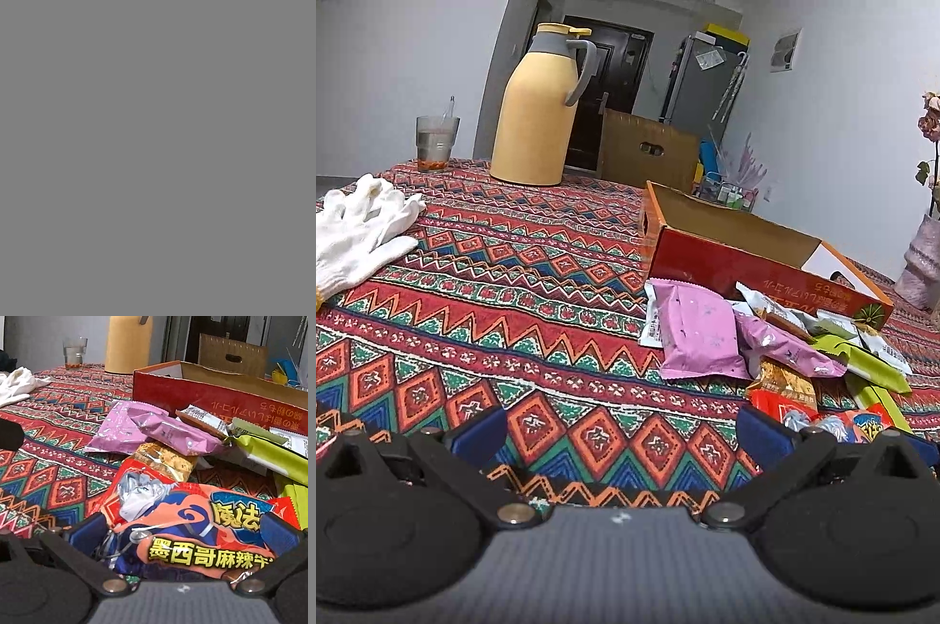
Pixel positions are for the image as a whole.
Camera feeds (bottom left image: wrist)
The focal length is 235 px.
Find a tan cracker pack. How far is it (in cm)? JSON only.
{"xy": [165, 460], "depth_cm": 19.6}
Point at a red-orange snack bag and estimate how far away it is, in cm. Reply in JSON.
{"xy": [184, 518], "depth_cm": 12.4}
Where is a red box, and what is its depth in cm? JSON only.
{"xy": [231, 402], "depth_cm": 29.3}
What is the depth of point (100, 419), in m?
0.32
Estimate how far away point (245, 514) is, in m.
0.14
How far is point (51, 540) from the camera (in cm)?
7.6
